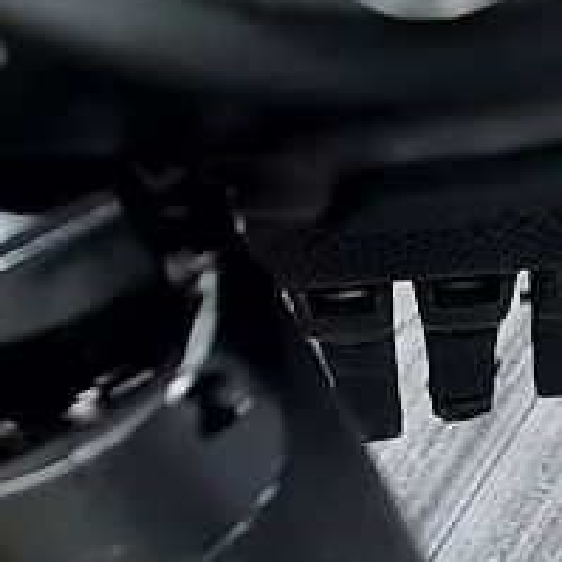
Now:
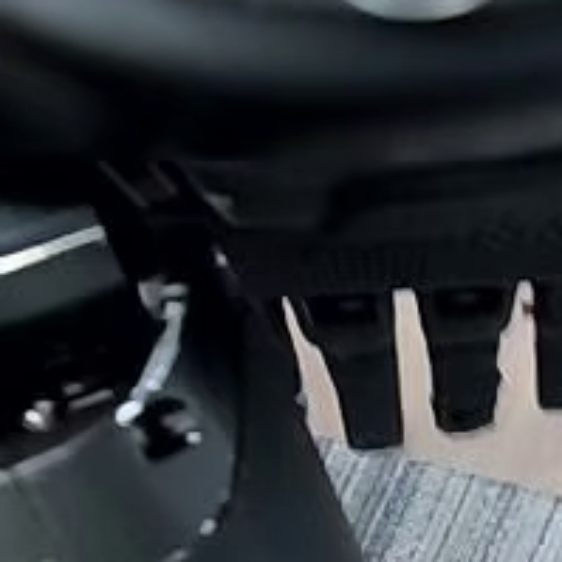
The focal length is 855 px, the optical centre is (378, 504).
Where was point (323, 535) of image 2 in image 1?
on the gripper
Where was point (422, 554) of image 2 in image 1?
hidden
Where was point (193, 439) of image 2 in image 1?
moved
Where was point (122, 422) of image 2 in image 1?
moved
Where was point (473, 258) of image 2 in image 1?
on the gripper
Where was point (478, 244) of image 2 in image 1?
on the gripper
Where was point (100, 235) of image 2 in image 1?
on the gripper
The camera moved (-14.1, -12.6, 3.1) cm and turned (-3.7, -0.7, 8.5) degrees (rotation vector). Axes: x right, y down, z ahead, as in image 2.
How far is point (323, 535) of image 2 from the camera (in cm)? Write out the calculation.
In image 1: it moves with the camera, so can't triangulate
Depth ≈ 8.1 cm
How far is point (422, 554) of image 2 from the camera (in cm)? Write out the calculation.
In image 1: hidden, so can't triangulate
Depth ≈ 57.4 cm
